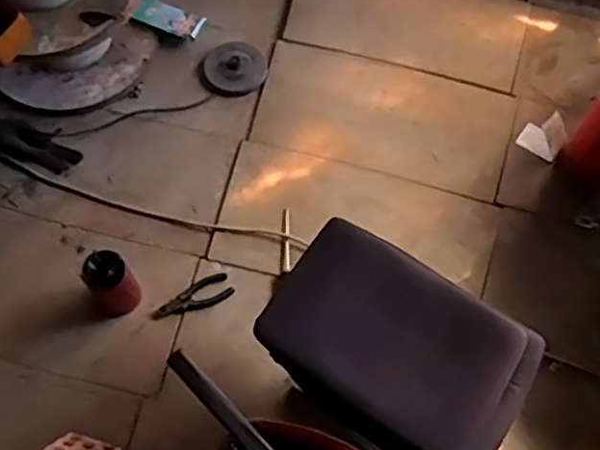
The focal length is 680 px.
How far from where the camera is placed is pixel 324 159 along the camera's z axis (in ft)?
4.931

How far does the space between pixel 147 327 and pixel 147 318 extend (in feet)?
0.057

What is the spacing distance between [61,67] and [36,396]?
764 millimetres

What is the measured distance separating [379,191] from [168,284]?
491 mm

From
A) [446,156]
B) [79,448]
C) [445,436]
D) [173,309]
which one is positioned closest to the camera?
[445,436]

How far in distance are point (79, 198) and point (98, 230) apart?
0.302 feet

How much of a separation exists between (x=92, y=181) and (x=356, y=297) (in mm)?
759

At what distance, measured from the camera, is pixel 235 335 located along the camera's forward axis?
136.0 cm

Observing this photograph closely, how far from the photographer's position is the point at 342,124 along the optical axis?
4.985 ft

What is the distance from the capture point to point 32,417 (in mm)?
1236

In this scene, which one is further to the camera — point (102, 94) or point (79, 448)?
point (102, 94)

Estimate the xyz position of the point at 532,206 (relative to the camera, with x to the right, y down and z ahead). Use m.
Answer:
(0.506, -0.040, 1.473)

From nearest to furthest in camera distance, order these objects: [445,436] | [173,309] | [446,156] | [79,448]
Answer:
[445,436] → [79,448] → [173,309] → [446,156]

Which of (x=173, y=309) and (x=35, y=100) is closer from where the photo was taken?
(x=173, y=309)

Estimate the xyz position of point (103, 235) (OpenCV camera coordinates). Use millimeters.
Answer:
(-412, 22, 1428)

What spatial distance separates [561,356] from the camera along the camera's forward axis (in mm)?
1336

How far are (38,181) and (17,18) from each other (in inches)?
13.43

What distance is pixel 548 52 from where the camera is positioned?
1.615 metres

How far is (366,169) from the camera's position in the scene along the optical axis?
149.0 cm

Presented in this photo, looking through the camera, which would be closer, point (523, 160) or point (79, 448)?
point (79, 448)

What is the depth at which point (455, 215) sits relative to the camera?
1.452 metres

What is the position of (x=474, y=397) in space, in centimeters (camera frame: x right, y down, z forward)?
(24.8, 24.5, 96.3)

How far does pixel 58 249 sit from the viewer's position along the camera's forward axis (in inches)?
55.51
